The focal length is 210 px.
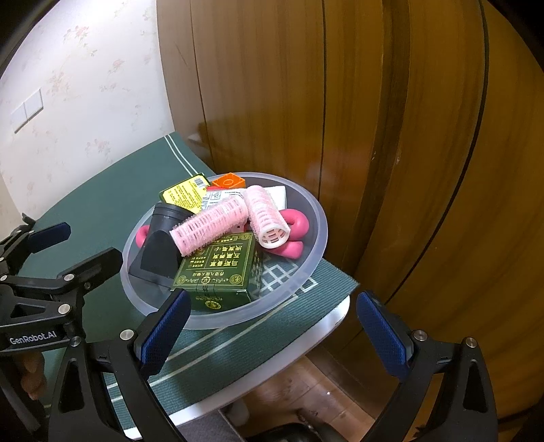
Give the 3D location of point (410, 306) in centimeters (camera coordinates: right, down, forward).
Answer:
(15.6, 8.7, 18.6)

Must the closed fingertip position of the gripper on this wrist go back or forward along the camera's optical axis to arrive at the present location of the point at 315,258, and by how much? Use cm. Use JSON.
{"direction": "forward", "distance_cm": 4.4}

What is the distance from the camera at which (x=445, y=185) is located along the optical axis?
0.366 ft

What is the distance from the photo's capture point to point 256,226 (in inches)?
6.80

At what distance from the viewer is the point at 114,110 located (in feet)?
1.698

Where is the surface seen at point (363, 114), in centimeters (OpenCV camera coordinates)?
(7.7, -9.4, 14.4)

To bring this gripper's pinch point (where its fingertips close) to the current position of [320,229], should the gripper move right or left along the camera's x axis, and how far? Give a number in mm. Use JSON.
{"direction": "right", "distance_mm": 46}

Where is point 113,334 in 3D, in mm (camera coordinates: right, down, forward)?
(-189, 129, 178)

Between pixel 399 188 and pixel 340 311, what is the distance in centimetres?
12.2

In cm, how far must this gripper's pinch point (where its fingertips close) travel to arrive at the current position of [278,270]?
7.4

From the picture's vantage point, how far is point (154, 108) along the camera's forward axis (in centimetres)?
62.2

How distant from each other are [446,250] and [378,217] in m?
0.075

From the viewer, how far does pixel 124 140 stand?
24.03 inches

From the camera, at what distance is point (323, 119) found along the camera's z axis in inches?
7.22

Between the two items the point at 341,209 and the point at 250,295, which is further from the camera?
the point at 341,209

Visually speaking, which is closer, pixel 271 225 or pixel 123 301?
pixel 271 225

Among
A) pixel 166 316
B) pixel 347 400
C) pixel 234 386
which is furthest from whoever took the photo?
pixel 347 400

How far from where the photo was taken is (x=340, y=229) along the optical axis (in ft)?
0.788

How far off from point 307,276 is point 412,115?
0.488ft

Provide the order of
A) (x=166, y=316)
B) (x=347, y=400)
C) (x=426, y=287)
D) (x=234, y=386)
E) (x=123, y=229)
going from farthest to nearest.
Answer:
(x=347, y=400) > (x=123, y=229) > (x=426, y=287) > (x=234, y=386) > (x=166, y=316)

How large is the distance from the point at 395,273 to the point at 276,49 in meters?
0.277

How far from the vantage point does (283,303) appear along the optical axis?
0.177 meters

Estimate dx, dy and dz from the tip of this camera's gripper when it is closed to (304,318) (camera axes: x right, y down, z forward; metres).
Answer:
(0.028, 0.040, 0.039)

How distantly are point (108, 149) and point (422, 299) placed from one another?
945mm

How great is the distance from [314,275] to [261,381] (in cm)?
10.9

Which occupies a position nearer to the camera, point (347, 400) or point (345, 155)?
point (345, 155)

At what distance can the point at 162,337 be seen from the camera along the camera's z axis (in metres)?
0.074
